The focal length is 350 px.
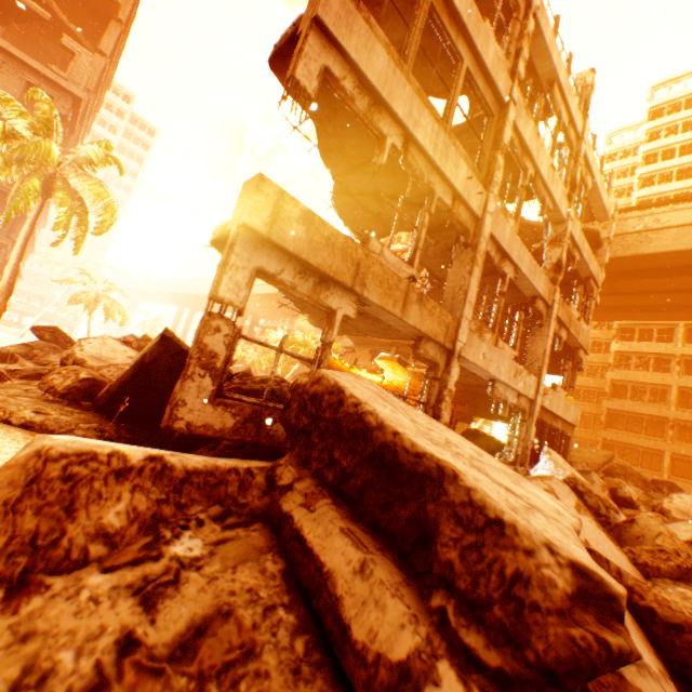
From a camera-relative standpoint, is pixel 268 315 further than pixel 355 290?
Yes

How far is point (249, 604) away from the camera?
7.06ft

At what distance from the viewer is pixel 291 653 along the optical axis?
199 cm

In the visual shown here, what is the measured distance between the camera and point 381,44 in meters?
5.42

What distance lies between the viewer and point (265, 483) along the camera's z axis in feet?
10.0

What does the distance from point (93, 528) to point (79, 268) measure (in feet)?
121

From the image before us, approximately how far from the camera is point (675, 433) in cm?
3073

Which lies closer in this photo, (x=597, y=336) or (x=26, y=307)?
(x=597, y=336)

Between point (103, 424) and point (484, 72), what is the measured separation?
10.3 m

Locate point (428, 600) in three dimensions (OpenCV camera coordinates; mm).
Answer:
(484, 1489, 2023)

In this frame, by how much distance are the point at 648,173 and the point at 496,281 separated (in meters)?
44.1

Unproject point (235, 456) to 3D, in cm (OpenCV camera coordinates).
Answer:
(-147, 147, 458)

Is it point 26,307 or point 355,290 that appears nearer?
point 355,290

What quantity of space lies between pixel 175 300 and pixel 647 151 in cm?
8384

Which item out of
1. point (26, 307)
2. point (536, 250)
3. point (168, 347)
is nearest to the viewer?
point (168, 347)

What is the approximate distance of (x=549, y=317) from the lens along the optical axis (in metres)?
10.8

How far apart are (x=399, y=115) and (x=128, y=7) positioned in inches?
1348

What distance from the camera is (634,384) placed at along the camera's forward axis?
3378 cm

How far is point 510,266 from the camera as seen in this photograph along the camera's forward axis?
896cm

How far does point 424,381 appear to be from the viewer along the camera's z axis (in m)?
7.29

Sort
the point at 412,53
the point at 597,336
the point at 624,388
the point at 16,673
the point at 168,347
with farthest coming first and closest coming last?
the point at 597,336 > the point at 624,388 > the point at 412,53 > the point at 168,347 > the point at 16,673

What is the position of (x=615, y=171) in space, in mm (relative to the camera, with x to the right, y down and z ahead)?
(35841, -23200, 45969)

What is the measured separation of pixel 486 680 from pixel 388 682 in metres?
0.47
